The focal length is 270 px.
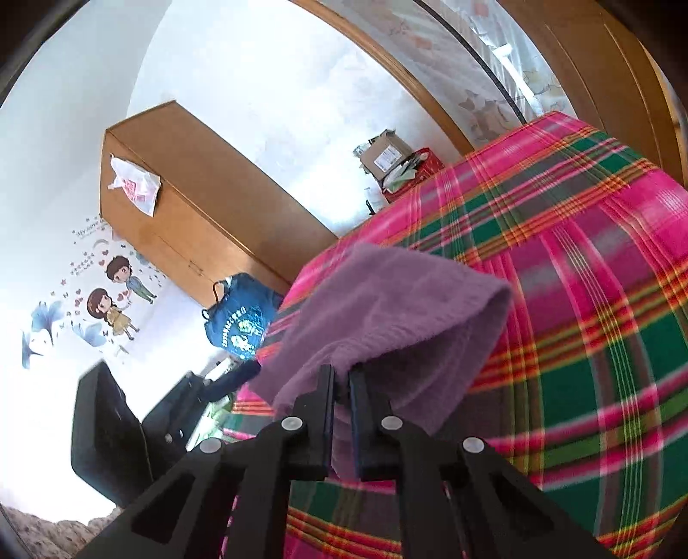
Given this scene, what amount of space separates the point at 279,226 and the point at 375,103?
2.777 feet

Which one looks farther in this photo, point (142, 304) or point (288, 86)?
point (142, 304)

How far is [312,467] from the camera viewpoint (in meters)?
0.066

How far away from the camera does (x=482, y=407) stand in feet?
0.499

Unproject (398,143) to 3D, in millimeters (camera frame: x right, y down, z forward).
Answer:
(279, -765, 1085)

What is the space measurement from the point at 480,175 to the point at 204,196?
1.242 m

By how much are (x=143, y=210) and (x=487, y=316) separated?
1520mm

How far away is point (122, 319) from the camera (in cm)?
132.4

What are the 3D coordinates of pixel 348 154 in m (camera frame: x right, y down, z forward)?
(0.045, -0.797, 1.268)

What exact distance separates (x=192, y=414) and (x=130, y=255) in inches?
77.42

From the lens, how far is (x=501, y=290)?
0.495 ft

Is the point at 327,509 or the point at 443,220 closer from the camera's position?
the point at 327,509

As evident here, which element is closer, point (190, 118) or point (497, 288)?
point (497, 288)

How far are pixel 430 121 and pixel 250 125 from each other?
1003mm

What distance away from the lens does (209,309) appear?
0.981 metres

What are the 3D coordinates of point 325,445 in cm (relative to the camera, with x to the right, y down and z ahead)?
(-0.5, 4.5, 7.4)

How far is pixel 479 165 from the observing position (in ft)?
1.167

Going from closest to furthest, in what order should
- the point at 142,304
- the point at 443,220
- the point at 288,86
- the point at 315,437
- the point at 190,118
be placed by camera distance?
the point at 315,437 → the point at 443,220 → the point at 288,86 → the point at 190,118 → the point at 142,304

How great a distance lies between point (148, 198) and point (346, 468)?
54.37 inches

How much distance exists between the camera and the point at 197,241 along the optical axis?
4.039 feet

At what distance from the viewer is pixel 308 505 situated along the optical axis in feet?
0.640

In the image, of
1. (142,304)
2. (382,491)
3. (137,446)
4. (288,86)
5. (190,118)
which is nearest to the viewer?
(137,446)

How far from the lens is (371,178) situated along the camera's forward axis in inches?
47.15
